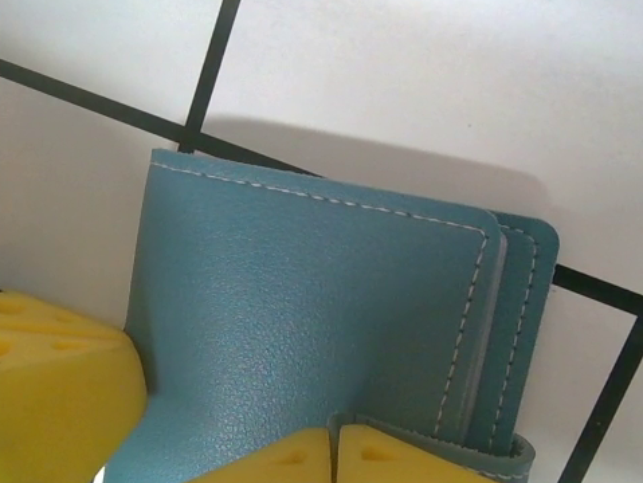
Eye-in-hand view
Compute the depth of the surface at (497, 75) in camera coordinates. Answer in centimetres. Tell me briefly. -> Depth: 10.2 centimeters.
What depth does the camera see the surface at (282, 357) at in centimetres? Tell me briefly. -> Roughly 9.8 centimeters from the viewpoint.
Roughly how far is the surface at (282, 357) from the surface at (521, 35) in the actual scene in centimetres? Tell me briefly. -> About 7.5 centimeters apart.
